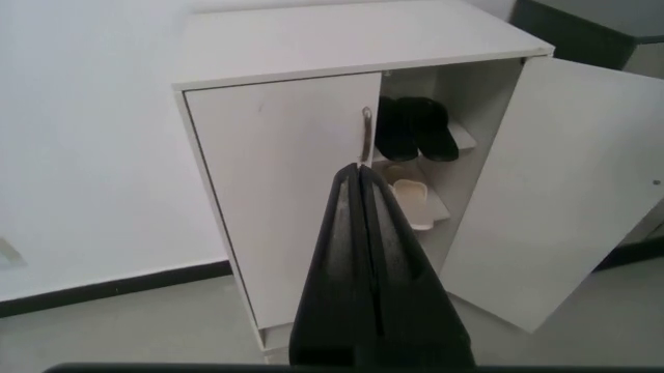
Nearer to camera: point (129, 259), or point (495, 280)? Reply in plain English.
Should be point (495, 280).

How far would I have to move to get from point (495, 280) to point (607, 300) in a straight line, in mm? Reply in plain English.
Best guess: 656mm.

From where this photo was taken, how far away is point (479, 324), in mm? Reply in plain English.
Estimated at 1094mm.

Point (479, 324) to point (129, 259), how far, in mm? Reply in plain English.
Straight line: 1120mm.

